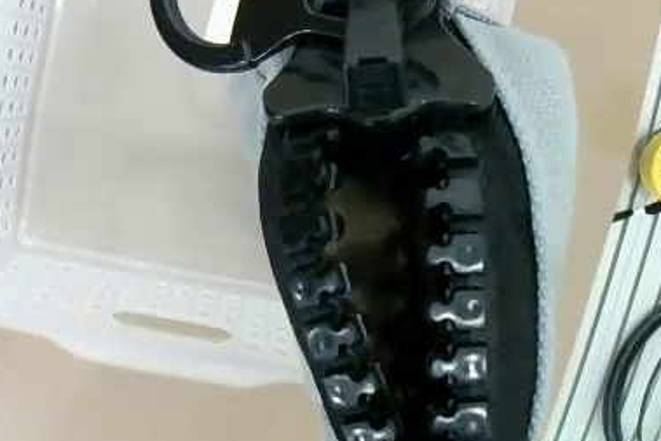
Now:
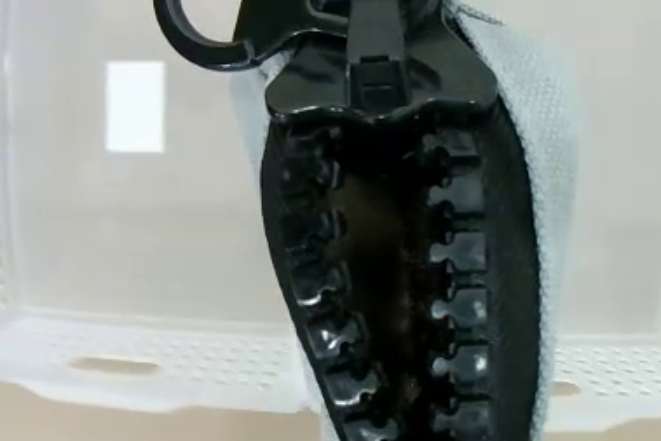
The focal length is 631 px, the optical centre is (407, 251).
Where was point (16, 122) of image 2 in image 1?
out of view
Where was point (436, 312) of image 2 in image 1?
moved
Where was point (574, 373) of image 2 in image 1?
[237, 323]
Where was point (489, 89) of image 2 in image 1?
on the gripper
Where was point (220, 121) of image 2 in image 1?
out of view
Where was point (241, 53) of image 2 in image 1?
on the gripper
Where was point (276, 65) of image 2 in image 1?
on the gripper
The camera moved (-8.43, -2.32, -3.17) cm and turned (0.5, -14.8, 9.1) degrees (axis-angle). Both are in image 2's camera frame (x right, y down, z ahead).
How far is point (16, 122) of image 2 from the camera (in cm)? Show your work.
Match in image 1: out of view, so can't triangulate
Estimated depth: about 31.9 cm
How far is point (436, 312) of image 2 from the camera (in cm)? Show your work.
Match in image 1: it moved, so can't triangulate
Estimated depth: about 9.0 cm
